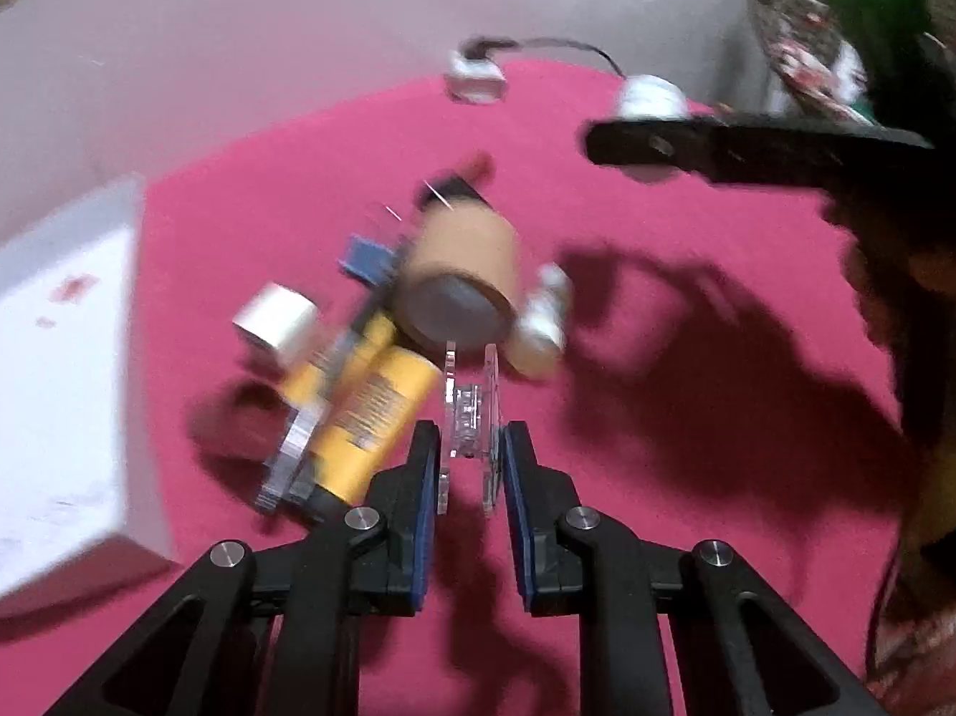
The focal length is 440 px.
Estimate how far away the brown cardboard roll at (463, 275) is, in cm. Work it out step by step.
Actual span ≈ 4.7 cm
Opposite edges: (402, 270), (518, 281)
Apparent span = sqrt((518 - 402)^2 + (281 - 270)^2) = 117 px
Distance from the camera = focal length * actual span / apparent span = 440 * 4.7 / 117 = 17.7 cm
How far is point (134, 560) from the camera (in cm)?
10.7
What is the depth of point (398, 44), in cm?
44.9
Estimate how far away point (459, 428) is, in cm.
10.8
